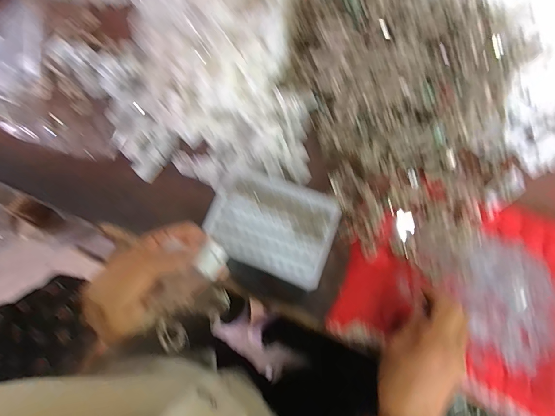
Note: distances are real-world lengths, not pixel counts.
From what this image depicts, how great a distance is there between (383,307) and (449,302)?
77 millimetres

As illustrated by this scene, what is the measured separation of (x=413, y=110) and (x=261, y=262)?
242 mm

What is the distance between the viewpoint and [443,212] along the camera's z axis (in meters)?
0.402

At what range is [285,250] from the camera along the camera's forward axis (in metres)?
0.373

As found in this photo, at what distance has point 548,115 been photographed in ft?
1.494

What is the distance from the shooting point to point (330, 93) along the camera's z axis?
40.5cm

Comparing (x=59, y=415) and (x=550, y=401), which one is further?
(x=550, y=401)

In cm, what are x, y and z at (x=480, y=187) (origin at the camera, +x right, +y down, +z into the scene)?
(24.4, -2.5, 41.2)

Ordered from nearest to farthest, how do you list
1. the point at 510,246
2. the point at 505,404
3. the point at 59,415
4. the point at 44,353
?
the point at 59,415 → the point at 44,353 → the point at 505,404 → the point at 510,246

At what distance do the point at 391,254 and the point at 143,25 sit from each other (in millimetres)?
420

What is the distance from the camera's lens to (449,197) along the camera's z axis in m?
0.405

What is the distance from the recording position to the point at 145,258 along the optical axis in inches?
12.10

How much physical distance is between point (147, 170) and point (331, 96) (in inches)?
9.41

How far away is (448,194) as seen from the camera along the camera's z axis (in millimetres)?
406

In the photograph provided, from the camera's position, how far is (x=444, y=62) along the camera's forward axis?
0.397 metres

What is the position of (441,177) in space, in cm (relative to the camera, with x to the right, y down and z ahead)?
(19.4, -3.7, 40.7)

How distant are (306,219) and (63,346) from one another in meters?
0.251

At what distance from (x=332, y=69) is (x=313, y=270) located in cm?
22.7

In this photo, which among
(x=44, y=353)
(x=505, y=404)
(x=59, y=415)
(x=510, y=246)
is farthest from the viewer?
(x=510, y=246)

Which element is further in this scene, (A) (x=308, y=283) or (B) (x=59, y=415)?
(A) (x=308, y=283)

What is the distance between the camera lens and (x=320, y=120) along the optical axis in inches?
16.64

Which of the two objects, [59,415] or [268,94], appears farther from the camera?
[268,94]

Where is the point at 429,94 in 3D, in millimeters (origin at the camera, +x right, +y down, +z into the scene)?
(172, -129, 389)
